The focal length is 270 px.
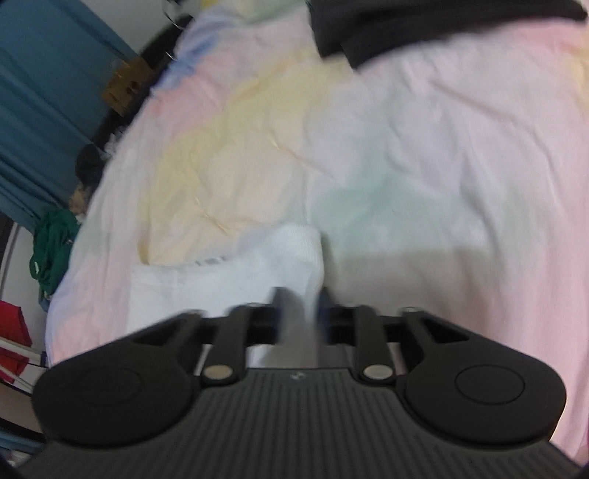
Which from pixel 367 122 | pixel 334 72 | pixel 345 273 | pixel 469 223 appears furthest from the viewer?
pixel 334 72

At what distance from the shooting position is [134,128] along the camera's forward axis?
56.8cm

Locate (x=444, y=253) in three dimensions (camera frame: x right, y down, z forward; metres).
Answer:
(0.094, 0.014, 0.162)

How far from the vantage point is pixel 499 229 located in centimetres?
14.5

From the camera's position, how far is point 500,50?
0.178 metres

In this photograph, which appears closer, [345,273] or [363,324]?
[363,324]

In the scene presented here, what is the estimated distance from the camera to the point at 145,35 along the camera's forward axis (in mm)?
1204

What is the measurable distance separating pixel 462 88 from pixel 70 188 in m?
1.839

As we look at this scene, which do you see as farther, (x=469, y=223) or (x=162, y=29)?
(x=162, y=29)

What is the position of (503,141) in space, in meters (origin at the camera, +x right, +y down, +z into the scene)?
(0.156, -0.070, 0.161)

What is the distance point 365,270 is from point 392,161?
96 millimetres

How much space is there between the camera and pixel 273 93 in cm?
34.7

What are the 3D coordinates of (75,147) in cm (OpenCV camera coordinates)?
(-137.5, -51.2, 119.2)

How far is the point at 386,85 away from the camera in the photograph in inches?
9.78

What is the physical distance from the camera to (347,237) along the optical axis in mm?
212

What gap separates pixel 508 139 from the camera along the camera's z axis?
15.9 centimetres

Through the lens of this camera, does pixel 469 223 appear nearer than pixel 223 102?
Yes

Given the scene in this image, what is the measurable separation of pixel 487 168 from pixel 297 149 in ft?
0.616

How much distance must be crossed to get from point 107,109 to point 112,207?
145.4 centimetres

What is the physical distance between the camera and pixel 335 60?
1.015 feet

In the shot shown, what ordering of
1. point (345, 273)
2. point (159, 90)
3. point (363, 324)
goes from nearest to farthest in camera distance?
point (363, 324)
point (345, 273)
point (159, 90)

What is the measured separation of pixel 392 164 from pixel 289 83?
8.40 inches

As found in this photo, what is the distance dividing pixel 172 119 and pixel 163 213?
0.234 metres
